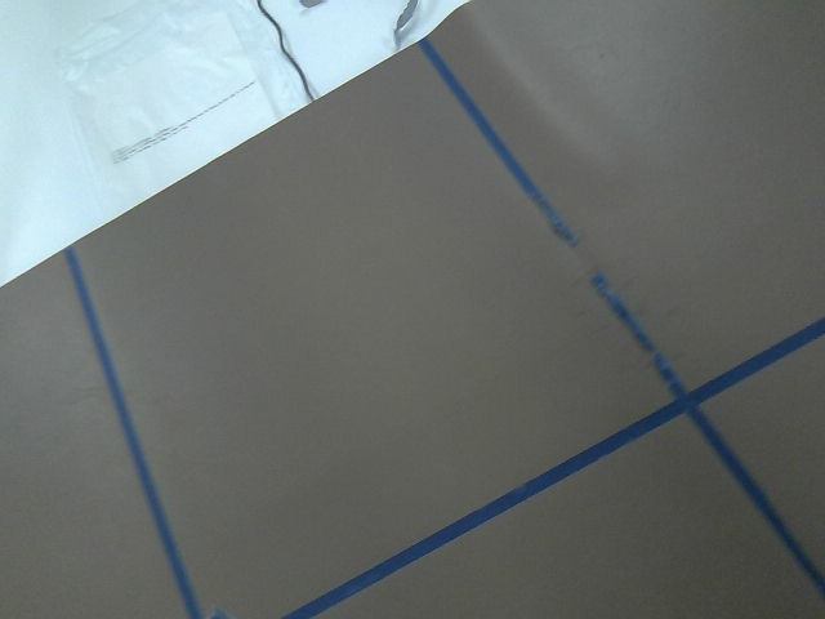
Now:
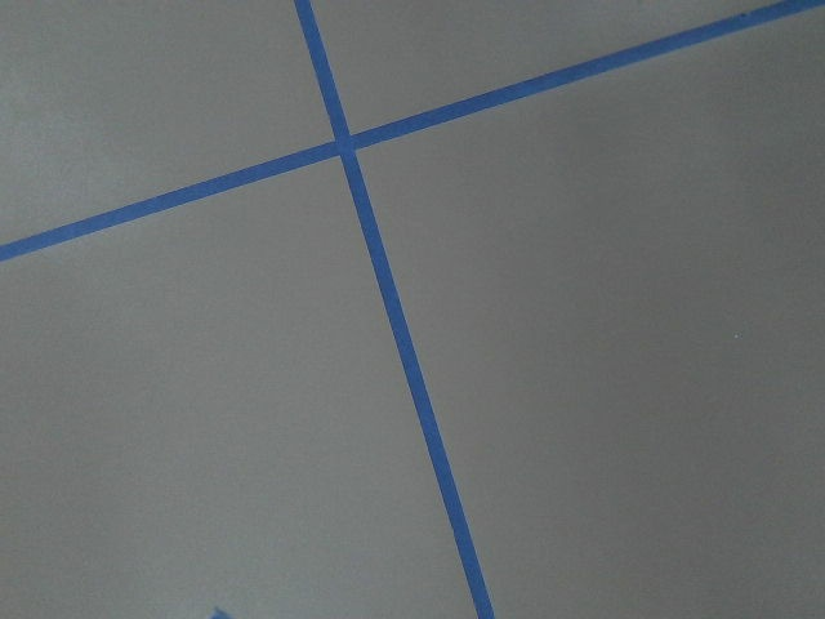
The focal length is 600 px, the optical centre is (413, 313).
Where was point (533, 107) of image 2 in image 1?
[362, 601]
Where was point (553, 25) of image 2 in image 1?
[367, 522]
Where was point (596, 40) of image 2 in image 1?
[404, 529]
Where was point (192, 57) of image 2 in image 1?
[94, 602]
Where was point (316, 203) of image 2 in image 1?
out of view
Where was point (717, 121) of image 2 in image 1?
[522, 587]
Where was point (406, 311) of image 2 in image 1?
out of view
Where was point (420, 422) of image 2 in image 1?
out of view
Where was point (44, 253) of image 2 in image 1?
out of view
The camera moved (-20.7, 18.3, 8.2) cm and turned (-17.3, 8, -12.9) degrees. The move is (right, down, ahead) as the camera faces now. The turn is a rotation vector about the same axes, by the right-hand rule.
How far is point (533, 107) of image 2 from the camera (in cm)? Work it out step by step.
Match in image 1: (362, 601)
Lens distortion: small
With the camera's turn undone = (362, 601) rotated by (17.3, -8, 12.9) degrees = (244, 381)
Disparity in x = 244 − 533 = -289 px
Pixels from centre = 244 − 413 = -169 px
Depth = (focal length × move right − pixels from centre × move ahead) / disparity = (600 × (-20.7) − (-169) × 8.2) / (-289) = (-12420 − (-1385.8)) / (-289) = -11034.2 / (-289) = 38.2 cm
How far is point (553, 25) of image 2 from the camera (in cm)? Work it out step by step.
Match in image 1: (367, 522)
Lens distortion: small
With the camera's turn undone = (367, 522) rotated by (17.3, -8, 12.9) degrees = (261, 313)
Disparity in x = 261 − 553 = -292 px
Pixels from centre = 261 − 413 = -152 px
Depth = (focal length × move right − pixels from centre × move ahead) / disparity = (600 × (-20.7) − (-152) × 8.2) / (-292) = (-12420 − (-1246.4)) / (-292) = -11173.6 / (-292) = 38.3 cm
